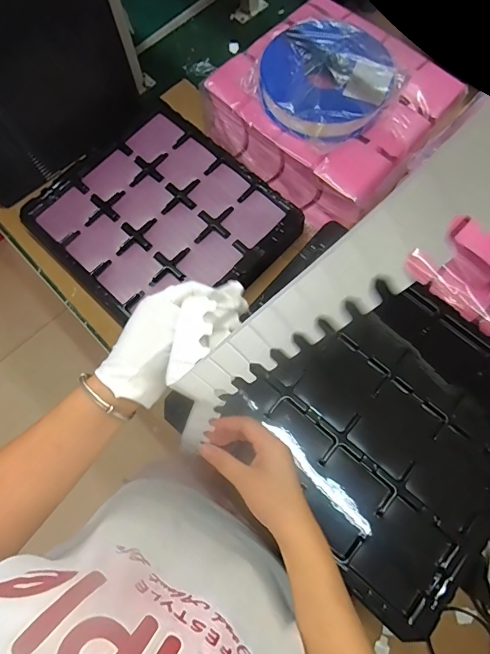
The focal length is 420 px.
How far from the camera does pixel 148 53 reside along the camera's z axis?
85.3cm

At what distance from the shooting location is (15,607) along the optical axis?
0.21m

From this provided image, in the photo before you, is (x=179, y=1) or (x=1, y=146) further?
(x=179, y=1)

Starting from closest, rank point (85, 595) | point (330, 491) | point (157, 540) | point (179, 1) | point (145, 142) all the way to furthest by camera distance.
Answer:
1. point (85, 595)
2. point (157, 540)
3. point (330, 491)
4. point (145, 142)
5. point (179, 1)

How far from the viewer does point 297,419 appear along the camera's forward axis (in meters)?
0.50

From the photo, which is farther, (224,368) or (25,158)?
(25,158)

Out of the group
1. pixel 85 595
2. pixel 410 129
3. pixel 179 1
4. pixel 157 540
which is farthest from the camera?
pixel 179 1

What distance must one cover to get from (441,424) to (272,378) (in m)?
0.20

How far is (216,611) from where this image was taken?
28.8 cm

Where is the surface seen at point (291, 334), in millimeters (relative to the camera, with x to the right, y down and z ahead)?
(24, 4, 211)

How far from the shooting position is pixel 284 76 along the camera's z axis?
2.092 ft

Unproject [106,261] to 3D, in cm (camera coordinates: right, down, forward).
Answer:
(-22.9, -10.8, 68.8)

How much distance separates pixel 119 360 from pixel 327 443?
26.5 centimetres

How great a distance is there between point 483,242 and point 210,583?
48.4cm

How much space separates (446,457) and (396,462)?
0.193 feet

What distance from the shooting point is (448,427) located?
1.602 feet

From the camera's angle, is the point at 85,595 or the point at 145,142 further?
the point at 145,142

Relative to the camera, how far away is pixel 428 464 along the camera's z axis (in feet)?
1.57

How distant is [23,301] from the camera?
1780 millimetres

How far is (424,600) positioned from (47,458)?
40.5 centimetres

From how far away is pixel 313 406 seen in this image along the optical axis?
500 mm

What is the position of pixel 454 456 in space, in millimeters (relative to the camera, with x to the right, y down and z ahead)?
(241, 149, 479)

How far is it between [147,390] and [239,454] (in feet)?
0.57
